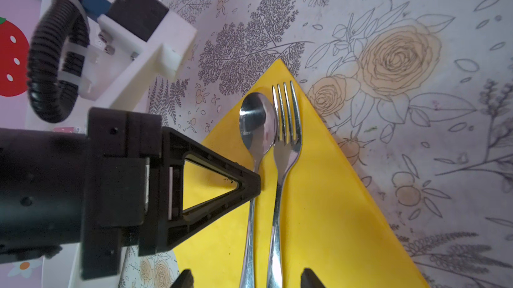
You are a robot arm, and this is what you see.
Does the paper napkin @ x=339, y=226 come before or after the image centre in a left-to-right scan? After
Suppose the photo fades out column by column, beginning on the left. Is the paper napkin @ x=339, y=226 gone before the middle of the picture? No
